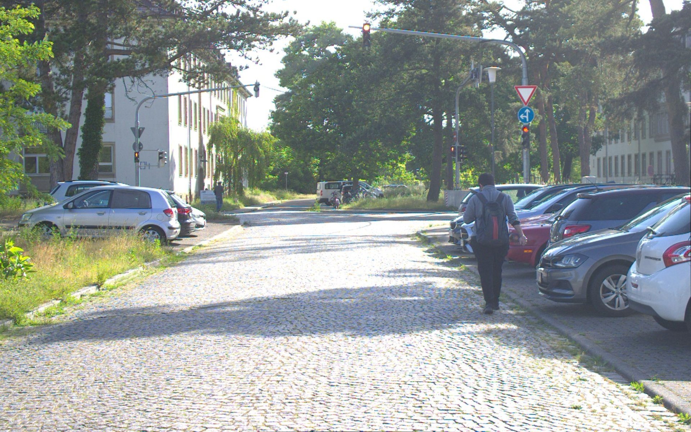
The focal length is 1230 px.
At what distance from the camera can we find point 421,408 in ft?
27.5

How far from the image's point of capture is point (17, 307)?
1434 centimetres

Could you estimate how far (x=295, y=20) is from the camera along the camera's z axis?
47.7 m

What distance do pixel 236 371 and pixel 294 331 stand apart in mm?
2673

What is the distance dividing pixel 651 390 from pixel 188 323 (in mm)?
5745

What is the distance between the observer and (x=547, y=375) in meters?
10.1

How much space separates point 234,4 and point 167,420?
43010 mm

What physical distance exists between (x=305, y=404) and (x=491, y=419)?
4.22 feet

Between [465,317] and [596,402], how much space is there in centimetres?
531

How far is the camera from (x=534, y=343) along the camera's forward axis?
40.5 feet

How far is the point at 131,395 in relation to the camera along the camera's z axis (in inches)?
355

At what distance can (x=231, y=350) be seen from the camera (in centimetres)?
1130

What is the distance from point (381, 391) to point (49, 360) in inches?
140

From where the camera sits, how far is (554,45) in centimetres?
6230

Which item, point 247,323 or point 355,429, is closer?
point 355,429

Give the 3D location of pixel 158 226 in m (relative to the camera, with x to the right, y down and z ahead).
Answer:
(-4.36, 0.34, 29.16)

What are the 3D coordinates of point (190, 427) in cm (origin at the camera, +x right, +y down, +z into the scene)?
(-96, 135, 776)

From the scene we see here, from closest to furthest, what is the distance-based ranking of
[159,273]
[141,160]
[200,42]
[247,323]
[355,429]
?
[355,429] < [247,323] < [159,273] < [200,42] < [141,160]

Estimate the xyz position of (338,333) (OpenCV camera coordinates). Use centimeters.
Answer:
(-5, 123, 1253)

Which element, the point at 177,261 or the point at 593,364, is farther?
the point at 177,261

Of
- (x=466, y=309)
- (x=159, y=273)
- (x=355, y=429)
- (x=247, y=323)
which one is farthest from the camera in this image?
(x=159, y=273)

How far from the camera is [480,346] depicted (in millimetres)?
11814

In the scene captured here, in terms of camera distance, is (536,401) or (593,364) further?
(593,364)
